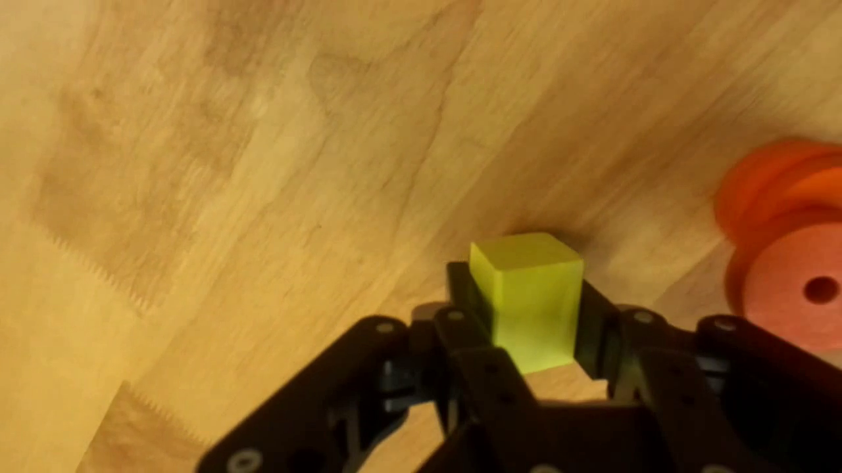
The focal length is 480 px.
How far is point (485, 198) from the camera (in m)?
0.171
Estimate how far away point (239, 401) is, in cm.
22.4
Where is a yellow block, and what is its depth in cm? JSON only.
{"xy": [527, 268], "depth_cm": 13.9}
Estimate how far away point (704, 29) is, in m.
0.142
